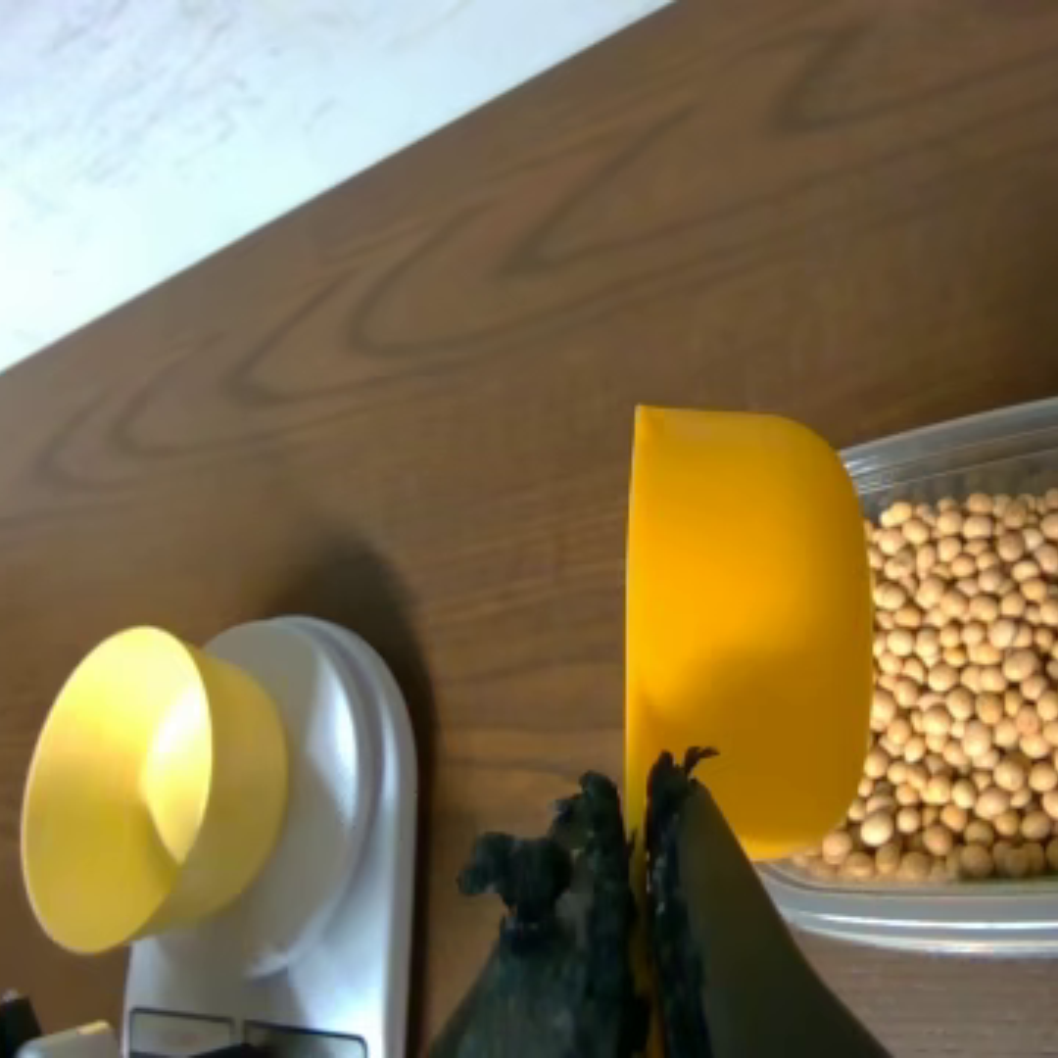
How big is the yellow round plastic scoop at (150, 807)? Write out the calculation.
Actual size ≈ 11.4 cm
Opposite edges: (103, 948), (202, 653)
Size in pixels = √((202 - 103)² + (948 - 653)²) = 311 px
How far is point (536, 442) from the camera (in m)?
0.41
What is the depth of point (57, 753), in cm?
38.9
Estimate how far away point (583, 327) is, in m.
0.41
